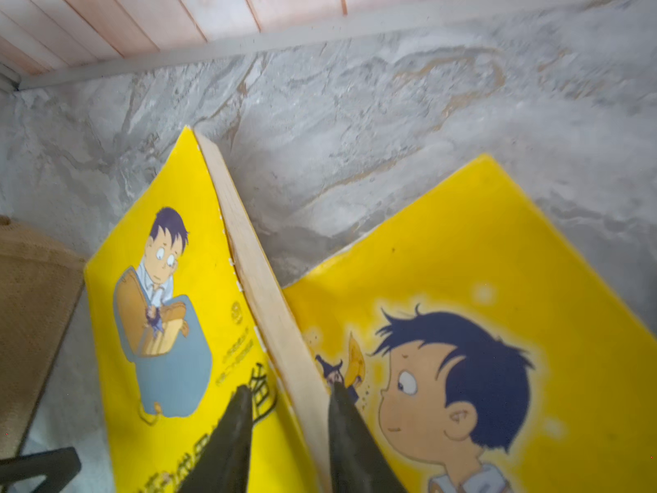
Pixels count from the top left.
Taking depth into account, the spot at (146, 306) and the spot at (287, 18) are 222 millimetres apart.
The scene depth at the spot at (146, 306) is 156 millimetres.
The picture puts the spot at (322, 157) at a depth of 167 millimetres.
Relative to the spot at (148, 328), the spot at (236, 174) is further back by 34 millimetres.
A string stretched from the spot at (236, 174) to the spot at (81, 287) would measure 168 millimetres.
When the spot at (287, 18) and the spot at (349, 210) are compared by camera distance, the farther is the spot at (287, 18).
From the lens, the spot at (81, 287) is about 209 millimetres away.
